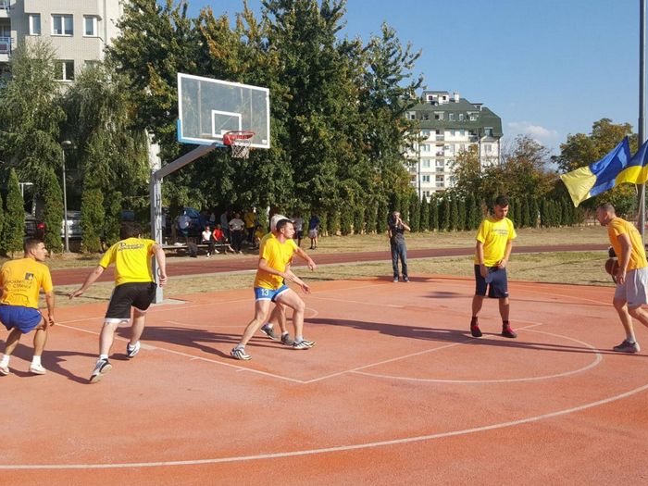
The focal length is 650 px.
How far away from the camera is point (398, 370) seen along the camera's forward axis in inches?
317

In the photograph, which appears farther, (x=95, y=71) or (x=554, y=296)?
(x=95, y=71)

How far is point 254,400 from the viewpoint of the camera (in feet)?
22.3

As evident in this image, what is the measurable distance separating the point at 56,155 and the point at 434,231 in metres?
27.3

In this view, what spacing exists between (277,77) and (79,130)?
13.0m

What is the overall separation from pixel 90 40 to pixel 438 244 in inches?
1092

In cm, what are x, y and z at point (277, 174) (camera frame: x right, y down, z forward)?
(-203, -298, 2816)

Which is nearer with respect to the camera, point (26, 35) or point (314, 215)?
point (314, 215)

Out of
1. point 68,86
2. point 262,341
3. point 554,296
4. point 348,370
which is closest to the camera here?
point 348,370

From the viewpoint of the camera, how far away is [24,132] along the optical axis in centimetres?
3452

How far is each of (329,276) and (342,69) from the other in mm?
12963

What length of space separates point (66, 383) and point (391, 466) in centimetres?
433

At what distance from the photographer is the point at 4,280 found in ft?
24.9

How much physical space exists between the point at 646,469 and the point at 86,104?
112 ft

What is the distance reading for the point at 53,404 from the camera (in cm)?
672

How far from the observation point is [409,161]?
43.4 m

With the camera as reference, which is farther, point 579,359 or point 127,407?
point 579,359

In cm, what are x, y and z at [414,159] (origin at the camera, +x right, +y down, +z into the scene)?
(617, -570, 4440)

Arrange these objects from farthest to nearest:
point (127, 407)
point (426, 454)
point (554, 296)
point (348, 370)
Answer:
point (554, 296) > point (348, 370) > point (127, 407) > point (426, 454)

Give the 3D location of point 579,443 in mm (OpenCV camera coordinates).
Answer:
(2147, 1685, 5460)

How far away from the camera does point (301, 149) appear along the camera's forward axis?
1162 inches

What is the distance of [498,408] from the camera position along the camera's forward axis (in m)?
6.46

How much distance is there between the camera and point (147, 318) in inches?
480
